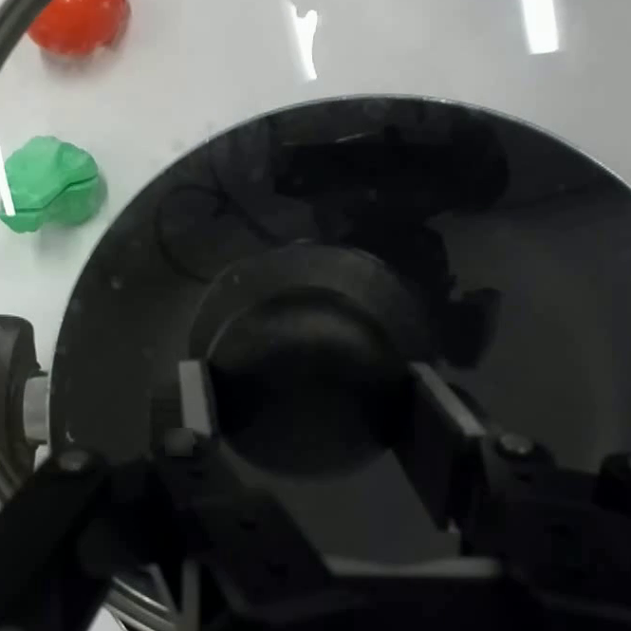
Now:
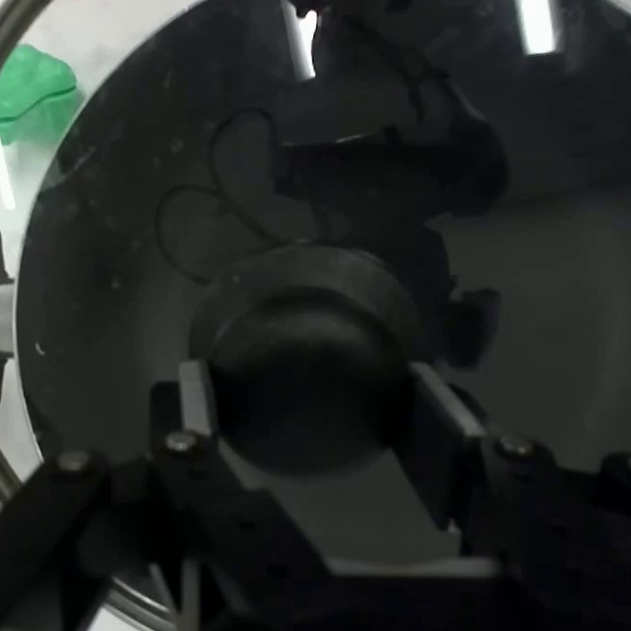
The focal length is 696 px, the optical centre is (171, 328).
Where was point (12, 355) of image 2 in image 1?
hidden
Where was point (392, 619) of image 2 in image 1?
on the gripper
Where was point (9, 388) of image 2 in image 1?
hidden
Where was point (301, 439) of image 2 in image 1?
moved
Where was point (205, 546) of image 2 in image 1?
on the gripper
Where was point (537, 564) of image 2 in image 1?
on the gripper
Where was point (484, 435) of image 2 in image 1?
on the gripper
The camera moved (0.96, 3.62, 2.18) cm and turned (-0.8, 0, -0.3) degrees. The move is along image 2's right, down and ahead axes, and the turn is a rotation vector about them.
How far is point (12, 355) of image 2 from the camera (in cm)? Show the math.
In image 1: hidden, so can't triangulate
Depth by eye ≈ 22.5 cm
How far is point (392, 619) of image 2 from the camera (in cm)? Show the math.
In image 1: it moves with the camera, so can't triangulate
Depth by eye ≈ 8.6 cm
